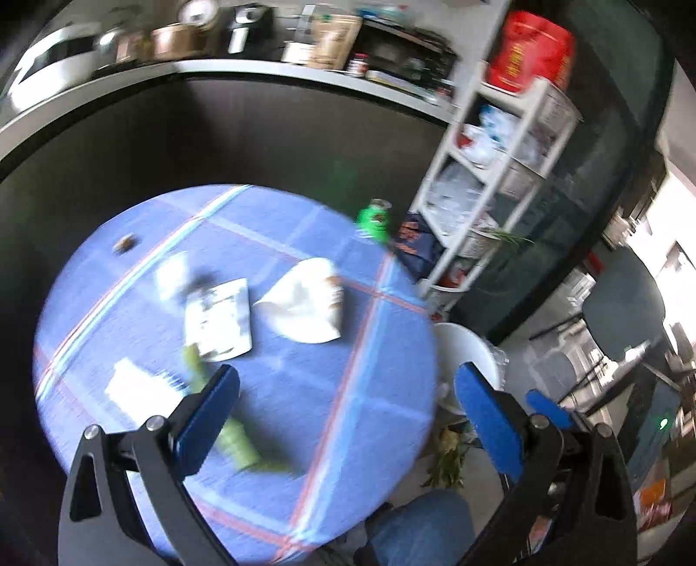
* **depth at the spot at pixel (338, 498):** 18.9 cm
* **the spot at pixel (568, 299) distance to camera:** 206.6 cm
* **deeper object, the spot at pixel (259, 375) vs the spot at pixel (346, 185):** the spot at pixel (346, 185)
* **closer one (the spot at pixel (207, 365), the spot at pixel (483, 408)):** the spot at pixel (483, 408)
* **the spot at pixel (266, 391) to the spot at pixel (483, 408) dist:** 21.6 cm
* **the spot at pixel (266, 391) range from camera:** 24.3 cm
